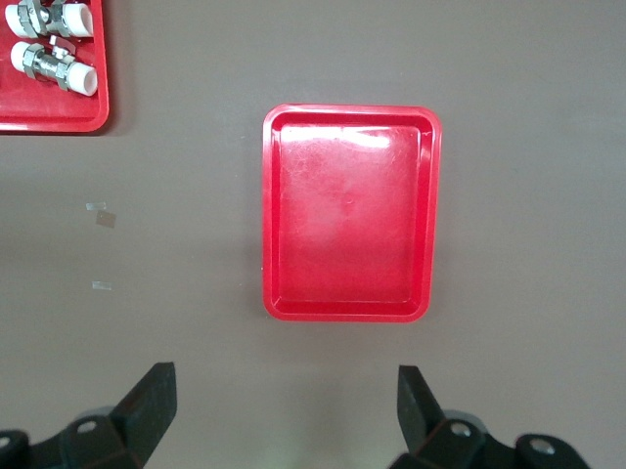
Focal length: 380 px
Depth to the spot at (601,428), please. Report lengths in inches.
roughly 26.4 in
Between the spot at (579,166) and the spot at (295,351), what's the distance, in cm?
roughly 54.8 cm
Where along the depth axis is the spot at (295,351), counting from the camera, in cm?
roughly 64.3 cm
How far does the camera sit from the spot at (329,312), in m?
roughly 0.606 m
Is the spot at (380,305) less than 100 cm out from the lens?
yes
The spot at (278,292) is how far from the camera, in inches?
roughly 24.3 in
